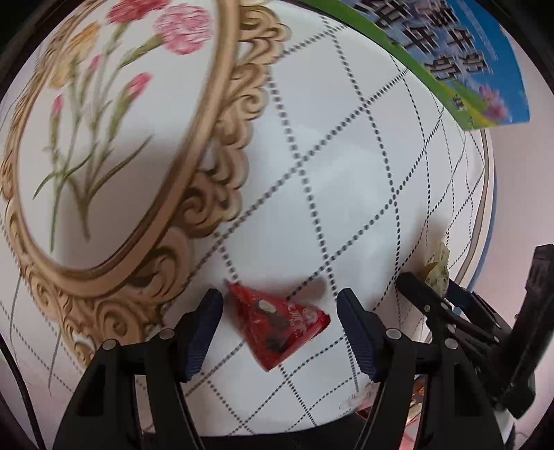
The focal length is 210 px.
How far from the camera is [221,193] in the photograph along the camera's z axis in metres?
0.088

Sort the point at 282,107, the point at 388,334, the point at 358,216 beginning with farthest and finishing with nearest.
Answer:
the point at 358,216 > the point at 282,107 > the point at 388,334

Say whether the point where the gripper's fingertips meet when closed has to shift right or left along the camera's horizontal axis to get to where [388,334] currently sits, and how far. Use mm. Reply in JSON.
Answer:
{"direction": "right", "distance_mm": 42}

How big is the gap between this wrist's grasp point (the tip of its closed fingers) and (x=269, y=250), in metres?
0.040

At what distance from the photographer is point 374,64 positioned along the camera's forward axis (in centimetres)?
10.0

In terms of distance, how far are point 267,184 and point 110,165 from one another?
0.071m

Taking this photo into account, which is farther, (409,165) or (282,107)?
(409,165)

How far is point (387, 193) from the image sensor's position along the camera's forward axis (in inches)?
4.77

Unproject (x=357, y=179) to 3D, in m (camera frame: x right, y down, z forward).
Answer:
(0.045, -0.031, 0.111)

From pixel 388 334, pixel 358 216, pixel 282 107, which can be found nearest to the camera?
pixel 388 334

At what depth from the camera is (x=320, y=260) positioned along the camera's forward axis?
0.113 metres

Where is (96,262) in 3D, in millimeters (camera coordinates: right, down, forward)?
(-82, 13, 70)

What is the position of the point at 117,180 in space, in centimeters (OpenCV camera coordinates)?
(-6.6, -2.3, 6.8)

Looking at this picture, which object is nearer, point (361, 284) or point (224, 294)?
point (224, 294)

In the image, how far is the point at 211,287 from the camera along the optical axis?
0.311 feet

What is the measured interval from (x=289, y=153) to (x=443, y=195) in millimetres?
158

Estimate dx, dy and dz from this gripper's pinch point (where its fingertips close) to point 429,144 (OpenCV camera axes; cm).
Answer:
(12.6, -10.9, 0.1)

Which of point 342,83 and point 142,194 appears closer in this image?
point 142,194

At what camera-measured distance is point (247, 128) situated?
0.280ft

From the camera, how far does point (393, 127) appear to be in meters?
0.114

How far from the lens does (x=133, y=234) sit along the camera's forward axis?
0.247 ft

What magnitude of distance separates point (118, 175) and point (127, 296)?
0.054 m

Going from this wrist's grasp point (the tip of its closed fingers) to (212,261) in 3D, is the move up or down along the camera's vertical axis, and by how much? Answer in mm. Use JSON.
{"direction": "up", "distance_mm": 23}

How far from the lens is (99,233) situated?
0.069m

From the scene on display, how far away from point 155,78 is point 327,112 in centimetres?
8.6

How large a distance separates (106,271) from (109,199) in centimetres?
3.3

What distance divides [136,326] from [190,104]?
10.5 centimetres
